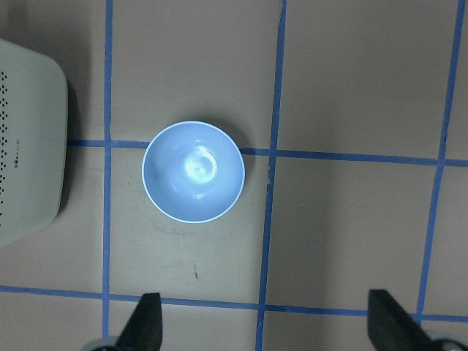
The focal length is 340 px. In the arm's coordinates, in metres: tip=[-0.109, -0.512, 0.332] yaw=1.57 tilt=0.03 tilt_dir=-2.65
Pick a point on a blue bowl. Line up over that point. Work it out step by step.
Blue bowl: pixel (192, 167)
Where the gripper would land: (249, 196)
Gap right in the picture ≈ -0.083 m
Gap up in the picture ≈ 0.045 m
Picture right, in the arm's axes = (cos(yaw), sin(yaw)) = (cos(1.57), sin(1.57)) = (0.001, 1.000)
Picture up, in the arm's axes = (-sin(yaw), cos(yaw)) = (-1.000, 0.001)
Move = gap right × picture right + gap up × picture up = -0.083 × (0.001, 1.000) + 0.045 × (-1.000, 0.001) = (-0.045, -0.083) m
Target = tip + move = (-0.109, -0.512) + (-0.045, -0.083) = (-0.154, -0.595) m
Length of the move = √((-0.045)² + (-0.083)²) = 0.094 m
Lined up before moving (within 0.02 m)? 0.094 ≥ 0.02, so no
